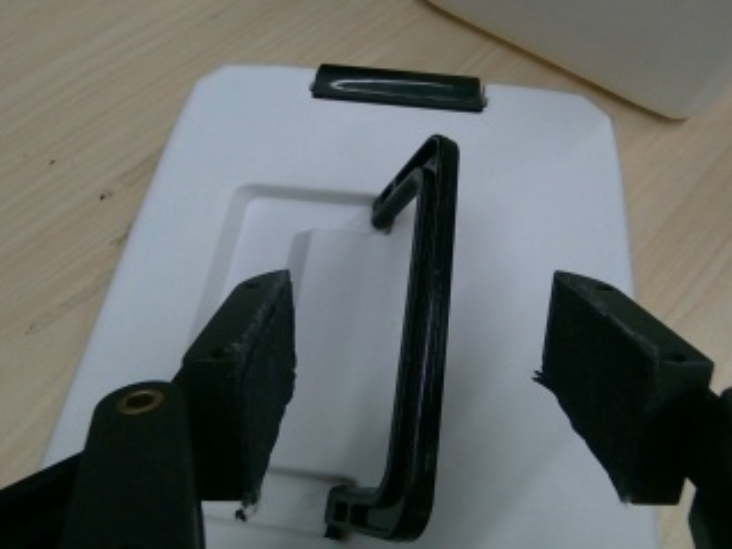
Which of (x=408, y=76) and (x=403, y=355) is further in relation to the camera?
(x=408, y=76)

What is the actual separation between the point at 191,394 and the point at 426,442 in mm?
53

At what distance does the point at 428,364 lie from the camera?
10.9cm

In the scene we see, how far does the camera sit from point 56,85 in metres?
0.248

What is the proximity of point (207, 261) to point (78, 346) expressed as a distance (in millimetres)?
65

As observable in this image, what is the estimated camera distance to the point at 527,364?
15.6 centimetres

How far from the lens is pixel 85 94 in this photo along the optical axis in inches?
9.64

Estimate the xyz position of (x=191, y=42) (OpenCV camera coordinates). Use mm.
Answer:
(-91, -121, 258)

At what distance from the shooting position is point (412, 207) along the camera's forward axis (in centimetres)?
18.0

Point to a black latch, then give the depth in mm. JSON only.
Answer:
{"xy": [403, 85], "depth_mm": 199}

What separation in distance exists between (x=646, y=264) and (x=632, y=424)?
0.145 meters

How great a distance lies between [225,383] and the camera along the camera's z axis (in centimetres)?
7.0

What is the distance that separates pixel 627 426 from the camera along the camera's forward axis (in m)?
0.076

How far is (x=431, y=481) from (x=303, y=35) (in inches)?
9.15

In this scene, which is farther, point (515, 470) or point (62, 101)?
point (62, 101)

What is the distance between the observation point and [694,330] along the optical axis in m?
0.185

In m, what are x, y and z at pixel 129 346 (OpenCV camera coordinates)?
(-0.076, 0.023, 0.160)

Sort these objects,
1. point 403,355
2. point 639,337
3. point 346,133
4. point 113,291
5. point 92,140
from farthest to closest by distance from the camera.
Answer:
point 92,140 → point 346,133 → point 113,291 → point 403,355 → point 639,337
